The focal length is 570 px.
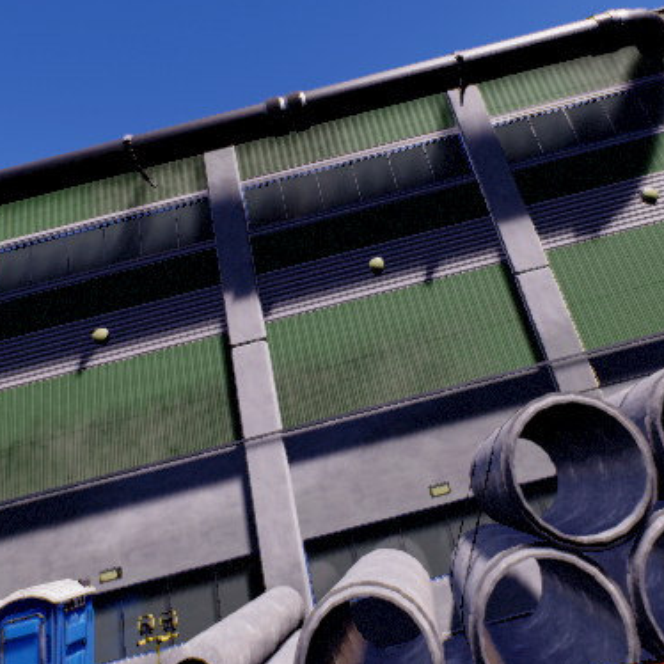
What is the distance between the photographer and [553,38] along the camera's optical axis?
1523cm

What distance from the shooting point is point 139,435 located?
15802mm

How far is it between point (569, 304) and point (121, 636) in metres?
13.6

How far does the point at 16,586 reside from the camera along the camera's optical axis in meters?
15.3

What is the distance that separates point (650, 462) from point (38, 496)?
14367 millimetres

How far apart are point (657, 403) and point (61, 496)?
14140 millimetres

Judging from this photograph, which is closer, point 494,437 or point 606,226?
point 494,437

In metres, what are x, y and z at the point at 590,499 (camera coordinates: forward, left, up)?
(10.25, -4.52, -2.84)

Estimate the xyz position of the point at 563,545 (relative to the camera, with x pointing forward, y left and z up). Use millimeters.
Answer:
(7907, -3088, -2760)

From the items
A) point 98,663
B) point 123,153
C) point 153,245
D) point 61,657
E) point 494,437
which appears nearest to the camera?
point 494,437

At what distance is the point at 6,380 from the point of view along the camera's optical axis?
16.8 m

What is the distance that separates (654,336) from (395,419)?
6.91 meters

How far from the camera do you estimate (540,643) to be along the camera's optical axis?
1074 cm

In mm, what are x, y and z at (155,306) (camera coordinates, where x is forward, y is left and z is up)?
(16705, 5062, 861)

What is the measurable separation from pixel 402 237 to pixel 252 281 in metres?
4.46

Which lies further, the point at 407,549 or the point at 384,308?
the point at 384,308

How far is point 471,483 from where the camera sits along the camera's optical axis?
13.3 meters

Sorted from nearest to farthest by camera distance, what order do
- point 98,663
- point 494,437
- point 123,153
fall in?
point 494,437 < point 98,663 < point 123,153

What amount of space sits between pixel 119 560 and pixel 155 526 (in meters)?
1.08

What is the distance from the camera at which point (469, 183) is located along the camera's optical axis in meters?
16.3

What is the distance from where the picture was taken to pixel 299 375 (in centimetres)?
1558

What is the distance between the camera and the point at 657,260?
49.0ft

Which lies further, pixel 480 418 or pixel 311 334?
pixel 311 334
